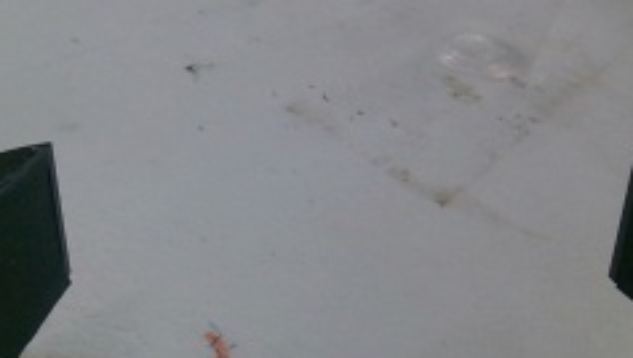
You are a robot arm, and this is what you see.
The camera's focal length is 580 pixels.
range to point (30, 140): 19 cm
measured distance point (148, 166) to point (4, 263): 12 cm
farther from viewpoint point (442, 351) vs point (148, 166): point (148, 166)
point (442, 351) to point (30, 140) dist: 15 cm
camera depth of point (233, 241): 17 cm
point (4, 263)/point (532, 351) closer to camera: point (4, 263)
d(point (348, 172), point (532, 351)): 8 cm
